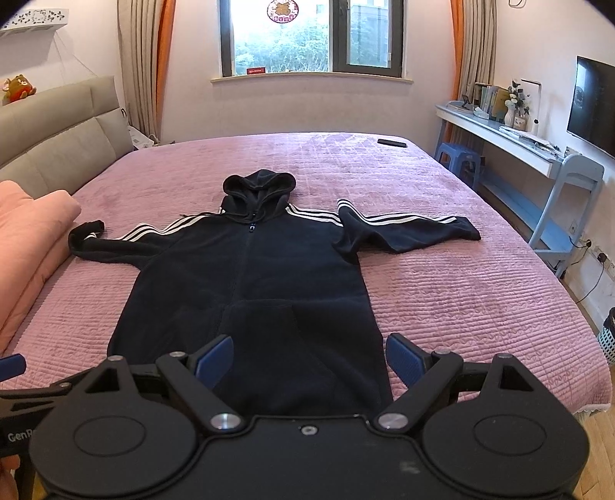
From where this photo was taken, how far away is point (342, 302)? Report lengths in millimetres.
That's 492 millimetres.
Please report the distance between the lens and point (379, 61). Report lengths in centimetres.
About 187.2 centimetres from the camera.
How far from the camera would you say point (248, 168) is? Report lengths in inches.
Close to 43.5 inches.
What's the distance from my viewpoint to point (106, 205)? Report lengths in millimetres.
Its depth is about 931 millimetres.
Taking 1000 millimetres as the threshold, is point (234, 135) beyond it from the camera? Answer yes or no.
Yes
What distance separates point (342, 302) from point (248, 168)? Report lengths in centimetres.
Roughly 83.5 centimetres in a straight line.
